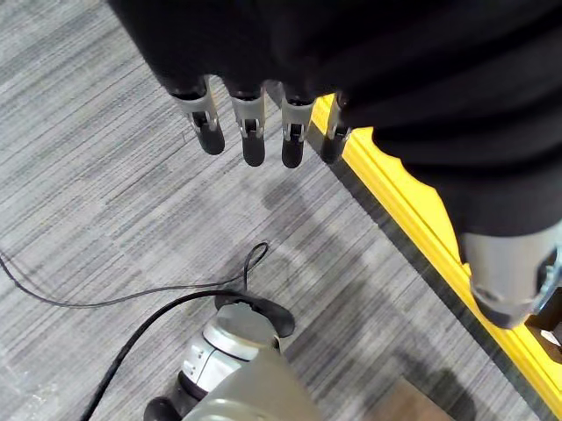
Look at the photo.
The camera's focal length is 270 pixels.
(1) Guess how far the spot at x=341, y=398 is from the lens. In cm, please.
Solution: Maybe 62.5 cm.
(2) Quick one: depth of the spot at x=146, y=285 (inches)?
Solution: Maybe 22.7 in.
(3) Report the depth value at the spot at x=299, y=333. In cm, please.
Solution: The camera is 62.2 cm from the spot at x=299, y=333.
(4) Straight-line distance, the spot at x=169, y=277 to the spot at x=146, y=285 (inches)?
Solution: Close to 1.9 in.
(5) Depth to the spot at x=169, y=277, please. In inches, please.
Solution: Around 23.1 in.
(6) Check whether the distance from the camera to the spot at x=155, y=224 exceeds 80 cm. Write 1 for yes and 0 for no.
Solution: 0
